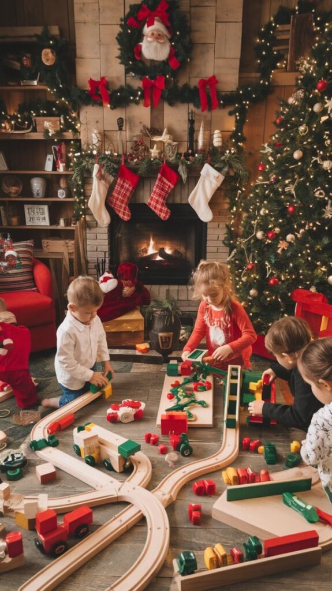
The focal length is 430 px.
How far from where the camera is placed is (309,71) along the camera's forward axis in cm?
314

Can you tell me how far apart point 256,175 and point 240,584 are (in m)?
3.99

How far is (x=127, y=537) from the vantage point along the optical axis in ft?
4.17

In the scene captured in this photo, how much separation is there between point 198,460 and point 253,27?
4.24 m

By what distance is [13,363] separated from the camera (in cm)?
262

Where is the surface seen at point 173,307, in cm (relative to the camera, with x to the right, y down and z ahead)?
(6, 10, 338)

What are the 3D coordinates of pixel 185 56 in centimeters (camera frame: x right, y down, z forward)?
(18, -218, 392)

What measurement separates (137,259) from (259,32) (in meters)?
2.53

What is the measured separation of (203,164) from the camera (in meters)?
4.18

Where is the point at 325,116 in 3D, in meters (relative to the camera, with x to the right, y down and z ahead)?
(1.13, -1.26, 3.02)

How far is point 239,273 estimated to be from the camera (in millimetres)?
3867

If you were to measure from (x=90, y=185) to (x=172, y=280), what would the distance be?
52.1 inches

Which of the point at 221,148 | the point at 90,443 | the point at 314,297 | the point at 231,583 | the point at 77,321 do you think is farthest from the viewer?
the point at 221,148

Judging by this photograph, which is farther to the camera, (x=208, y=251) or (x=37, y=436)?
(x=208, y=251)

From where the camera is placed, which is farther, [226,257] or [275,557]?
[226,257]

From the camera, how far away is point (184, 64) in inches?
157

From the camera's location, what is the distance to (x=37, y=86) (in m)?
4.22

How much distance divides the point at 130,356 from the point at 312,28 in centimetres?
339

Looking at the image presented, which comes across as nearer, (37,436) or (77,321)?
(37,436)

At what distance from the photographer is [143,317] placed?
13.3ft

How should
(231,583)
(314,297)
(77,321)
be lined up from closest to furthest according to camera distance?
(231,583)
(77,321)
(314,297)

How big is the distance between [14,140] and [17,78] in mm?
611

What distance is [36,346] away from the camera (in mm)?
3617
